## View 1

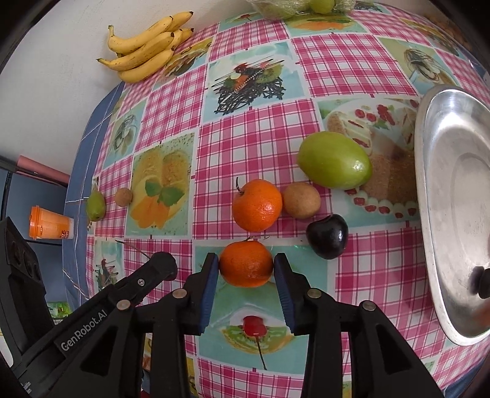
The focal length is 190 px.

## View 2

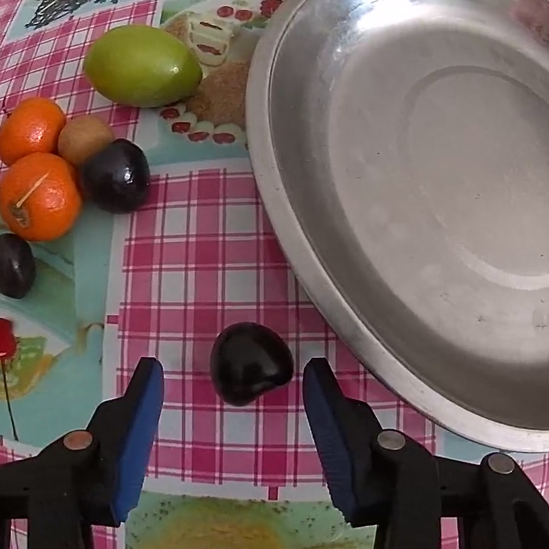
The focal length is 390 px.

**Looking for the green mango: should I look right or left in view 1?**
right

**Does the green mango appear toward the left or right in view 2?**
left

